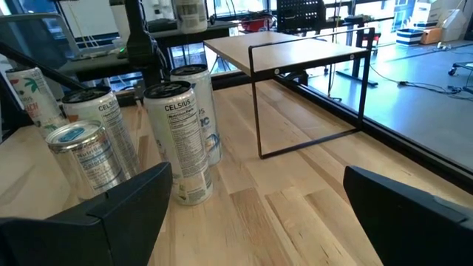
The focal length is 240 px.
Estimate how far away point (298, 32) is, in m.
2.340
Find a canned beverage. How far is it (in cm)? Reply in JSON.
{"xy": [25, 77], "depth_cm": 47.8}
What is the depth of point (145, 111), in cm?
64.4
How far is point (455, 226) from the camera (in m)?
0.061
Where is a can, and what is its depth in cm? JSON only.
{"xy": [170, 97], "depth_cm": 24.9}
